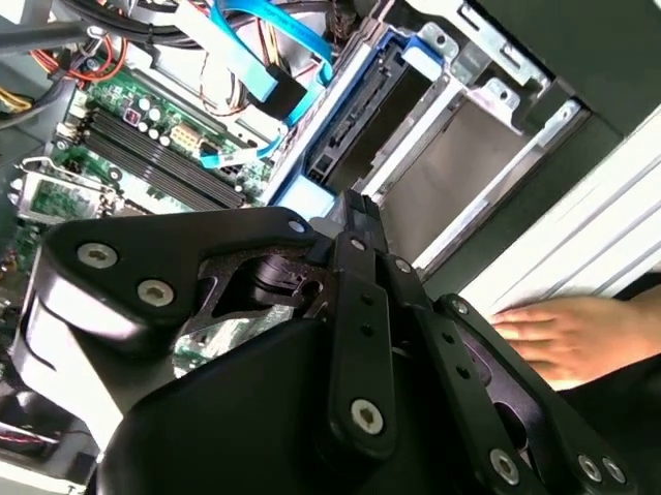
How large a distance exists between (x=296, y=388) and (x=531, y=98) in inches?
6.13

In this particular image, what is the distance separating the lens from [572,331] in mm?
396

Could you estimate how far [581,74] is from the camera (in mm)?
154

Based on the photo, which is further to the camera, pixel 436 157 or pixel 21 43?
pixel 436 157

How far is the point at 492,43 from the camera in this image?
0.501 ft

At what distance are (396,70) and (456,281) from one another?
102 mm

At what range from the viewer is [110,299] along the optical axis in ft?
0.22

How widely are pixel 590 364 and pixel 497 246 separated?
0.29 meters

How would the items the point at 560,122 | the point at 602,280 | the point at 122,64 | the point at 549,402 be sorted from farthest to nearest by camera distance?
the point at 602,280, the point at 122,64, the point at 560,122, the point at 549,402

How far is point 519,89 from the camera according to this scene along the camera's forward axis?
0.17 metres

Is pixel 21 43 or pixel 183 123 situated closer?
pixel 21 43

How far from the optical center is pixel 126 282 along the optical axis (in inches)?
2.78

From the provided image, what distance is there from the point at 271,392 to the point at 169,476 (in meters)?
0.02

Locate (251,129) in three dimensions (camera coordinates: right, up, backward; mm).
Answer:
(-63, 94, -328)

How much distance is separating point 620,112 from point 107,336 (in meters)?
0.19

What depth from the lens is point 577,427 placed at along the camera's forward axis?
92 millimetres

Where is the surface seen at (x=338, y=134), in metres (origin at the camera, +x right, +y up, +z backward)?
(0.004, 0.051, -0.186)

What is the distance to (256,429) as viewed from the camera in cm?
6.3

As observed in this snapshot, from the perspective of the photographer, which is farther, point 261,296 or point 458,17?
point 458,17

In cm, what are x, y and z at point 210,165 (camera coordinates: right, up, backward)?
(-8.3, 5.6, -28.2)

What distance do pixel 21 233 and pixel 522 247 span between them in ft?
1.54

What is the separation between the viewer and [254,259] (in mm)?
108

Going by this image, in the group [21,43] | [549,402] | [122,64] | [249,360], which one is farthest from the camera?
[122,64]
